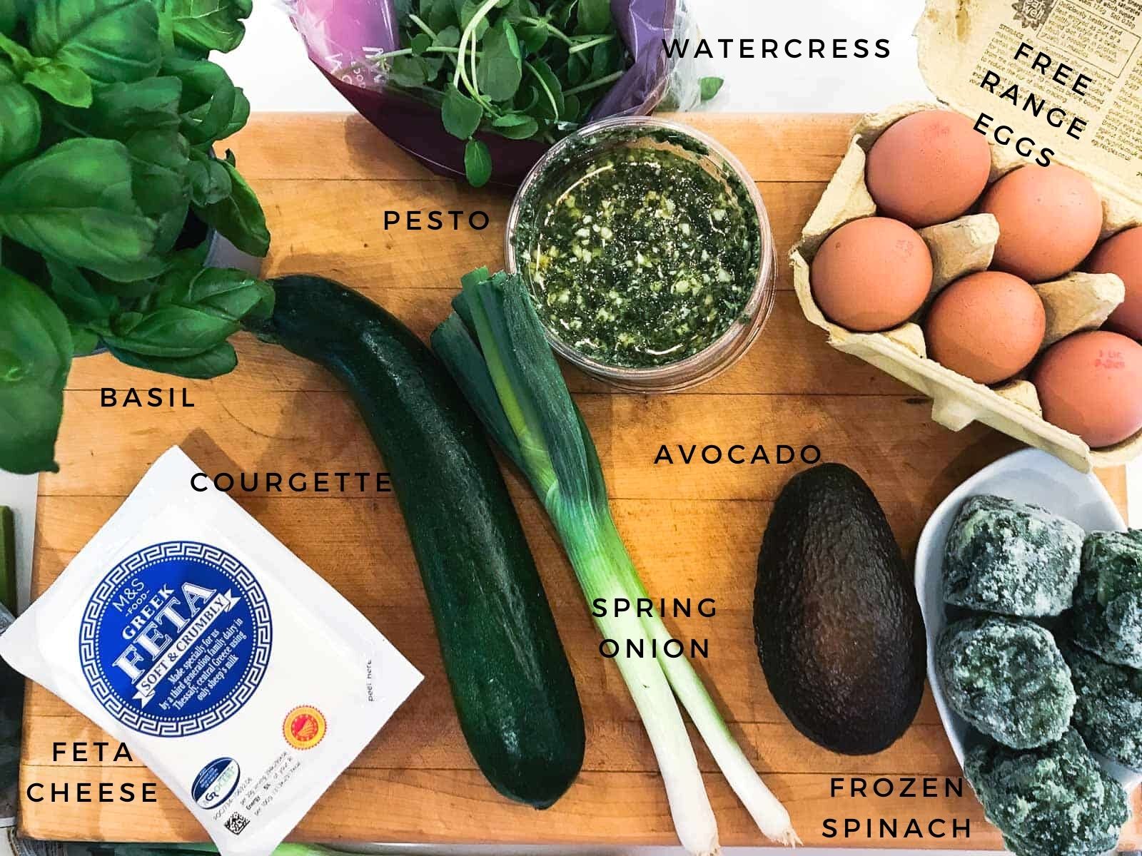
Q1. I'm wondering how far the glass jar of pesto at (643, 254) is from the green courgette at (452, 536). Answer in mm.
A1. 124mm

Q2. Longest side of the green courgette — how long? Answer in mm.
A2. 201mm

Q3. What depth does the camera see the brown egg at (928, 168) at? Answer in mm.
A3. 446mm

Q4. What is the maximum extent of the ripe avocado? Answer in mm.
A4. 101mm

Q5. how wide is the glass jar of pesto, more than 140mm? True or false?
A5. false

